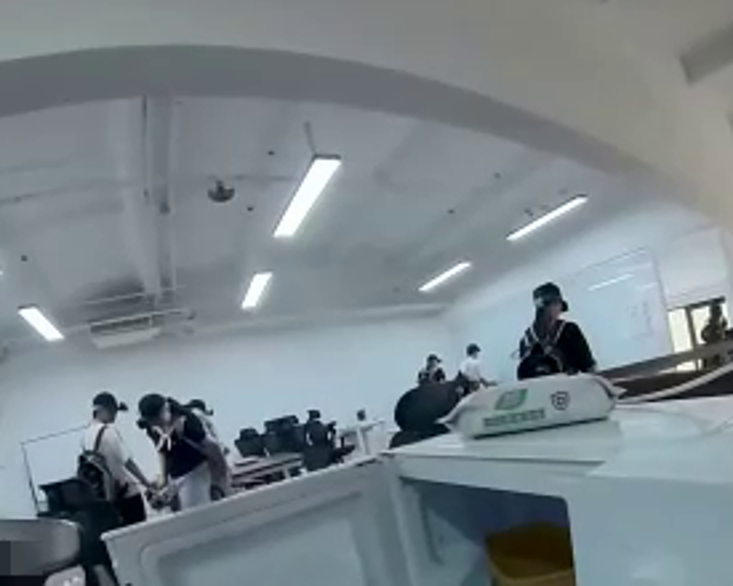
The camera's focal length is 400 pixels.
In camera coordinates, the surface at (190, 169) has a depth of 3.84m.
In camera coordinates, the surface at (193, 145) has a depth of 3.56m.
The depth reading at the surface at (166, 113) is 2.93m.
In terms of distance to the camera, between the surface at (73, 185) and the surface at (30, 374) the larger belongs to the surface at (30, 374).
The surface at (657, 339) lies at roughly 4.47m from the camera.
